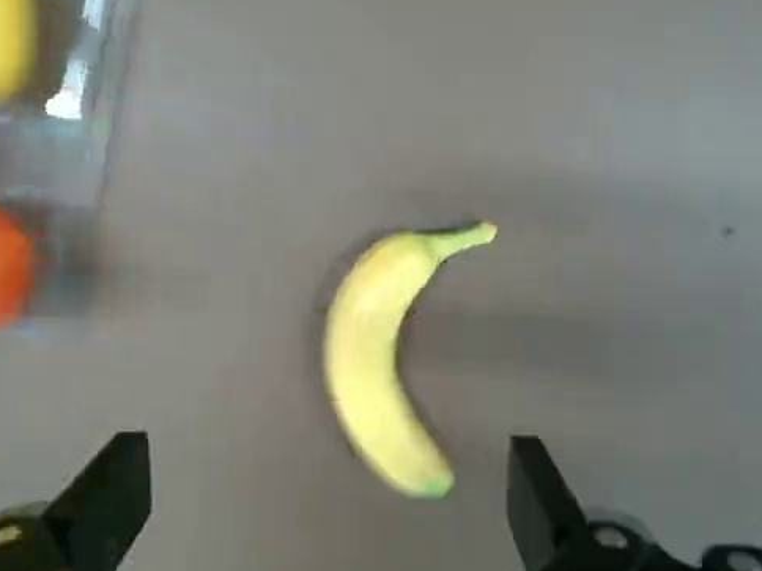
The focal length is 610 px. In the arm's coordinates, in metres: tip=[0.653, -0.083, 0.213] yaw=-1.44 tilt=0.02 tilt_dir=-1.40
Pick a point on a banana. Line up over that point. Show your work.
Banana: pixel (391, 272)
Where the gripper would land: (347, 292)
Gap right in the picture ≈ 0.024 m
Gap up in the picture ≈ 0.012 m
Picture right, in the arm's axes = (cos(yaw), sin(yaw)) = (cos(-1.44), sin(-1.44)) = (0.130, -0.991)
Picture up, in the arm's axes = (-sin(yaw), cos(yaw)) = (0.991, 0.130)
Move = gap right × picture right + gap up × picture up = 0.024 × (0.130, -0.991) + 0.012 × (0.991, 0.130) = (0.015, -0.022) m
Target = tip + move = (0.653, -0.083) + (0.015, -0.022) = (0.668, -0.105) m
Length of the move = √(0.015² + (-0.022)²) = 0.027 m
Already lined up (within 0.02 m)? 0.027 ≥ 0.02, so no
